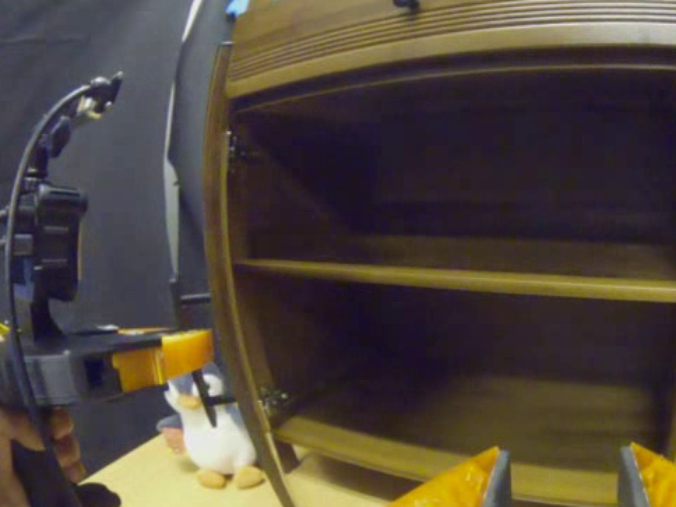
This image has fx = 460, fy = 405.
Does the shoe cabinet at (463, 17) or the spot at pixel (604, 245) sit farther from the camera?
spot at pixel (604, 245)
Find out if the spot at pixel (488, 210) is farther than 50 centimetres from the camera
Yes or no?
yes
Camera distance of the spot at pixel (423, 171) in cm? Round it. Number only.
78
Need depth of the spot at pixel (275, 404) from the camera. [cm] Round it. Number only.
66
